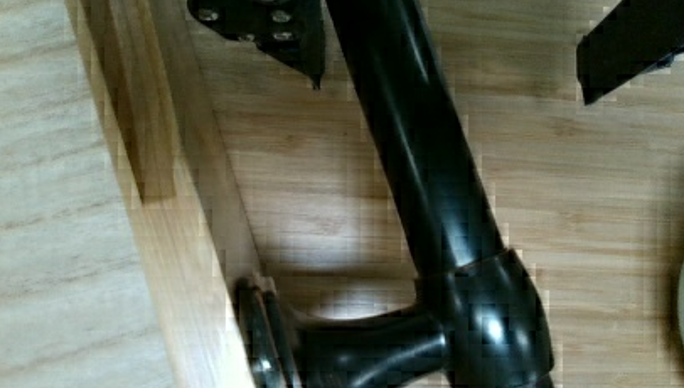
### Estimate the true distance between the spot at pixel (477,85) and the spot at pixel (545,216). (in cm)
approx. 5.7 cm

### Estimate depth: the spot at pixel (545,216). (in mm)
approx. 198 mm

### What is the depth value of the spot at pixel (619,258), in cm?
approx. 19.7 cm

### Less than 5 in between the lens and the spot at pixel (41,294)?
no

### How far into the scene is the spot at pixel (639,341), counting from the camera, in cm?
approx. 19.4 cm

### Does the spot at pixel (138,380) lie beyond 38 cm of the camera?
no

